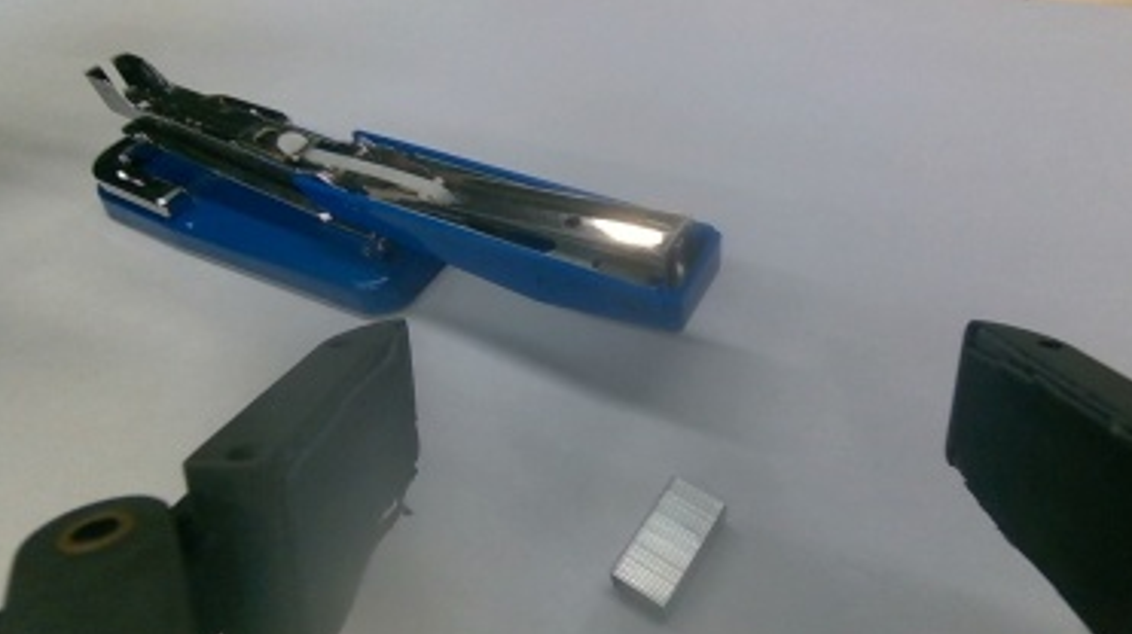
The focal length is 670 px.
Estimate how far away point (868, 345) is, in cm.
16.5
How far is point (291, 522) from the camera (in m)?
0.063
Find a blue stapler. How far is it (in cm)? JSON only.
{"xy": [340, 217], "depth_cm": 18.0}
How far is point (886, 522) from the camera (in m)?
0.135
